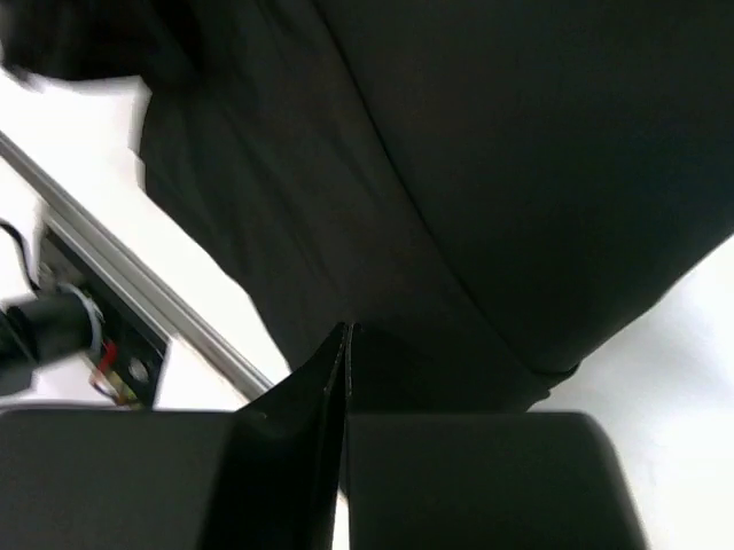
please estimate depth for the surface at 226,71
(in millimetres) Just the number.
253
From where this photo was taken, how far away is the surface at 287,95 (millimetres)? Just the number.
231
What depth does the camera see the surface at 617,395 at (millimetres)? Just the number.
185
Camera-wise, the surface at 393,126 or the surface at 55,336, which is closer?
surface at 393,126
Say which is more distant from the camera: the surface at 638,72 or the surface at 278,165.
surface at 278,165
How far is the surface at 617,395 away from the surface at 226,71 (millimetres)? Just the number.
257
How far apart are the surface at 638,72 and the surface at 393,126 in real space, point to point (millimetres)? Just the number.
95
